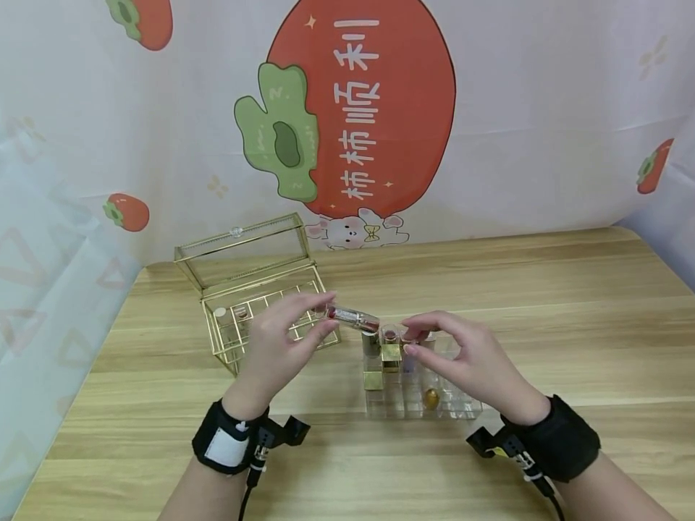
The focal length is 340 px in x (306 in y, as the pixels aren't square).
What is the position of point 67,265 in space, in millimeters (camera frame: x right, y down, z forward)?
(-485, 9, 553)

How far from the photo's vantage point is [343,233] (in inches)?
26.69

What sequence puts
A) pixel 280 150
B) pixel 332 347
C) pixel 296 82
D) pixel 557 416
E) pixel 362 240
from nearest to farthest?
pixel 557 416
pixel 296 82
pixel 280 150
pixel 332 347
pixel 362 240

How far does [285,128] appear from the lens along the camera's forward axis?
480mm

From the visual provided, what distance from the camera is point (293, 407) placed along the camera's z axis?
49.0cm

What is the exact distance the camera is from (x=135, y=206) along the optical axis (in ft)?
1.784

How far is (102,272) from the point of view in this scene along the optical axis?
62.4cm

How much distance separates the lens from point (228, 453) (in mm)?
309

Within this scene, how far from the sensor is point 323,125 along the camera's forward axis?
0.524 metres

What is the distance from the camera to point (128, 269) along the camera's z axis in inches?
27.14

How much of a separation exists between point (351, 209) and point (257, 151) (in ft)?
0.664

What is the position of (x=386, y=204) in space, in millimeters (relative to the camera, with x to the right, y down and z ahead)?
(67, -110, 610)

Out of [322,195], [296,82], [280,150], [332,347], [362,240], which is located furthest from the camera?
[362,240]

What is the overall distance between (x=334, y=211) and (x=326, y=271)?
128 millimetres

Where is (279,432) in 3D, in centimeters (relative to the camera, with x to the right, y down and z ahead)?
(-7.2, 20.1, 35.3)

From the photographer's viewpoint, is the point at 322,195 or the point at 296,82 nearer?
the point at 296,82

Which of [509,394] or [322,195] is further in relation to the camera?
[322,195]

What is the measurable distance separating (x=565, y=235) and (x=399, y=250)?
0.309 meters

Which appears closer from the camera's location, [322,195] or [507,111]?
[507,111]

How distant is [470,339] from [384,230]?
1.194 ft

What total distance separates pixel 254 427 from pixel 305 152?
1.342 ft

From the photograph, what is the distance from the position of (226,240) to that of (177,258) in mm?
75

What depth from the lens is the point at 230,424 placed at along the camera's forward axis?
316 mm
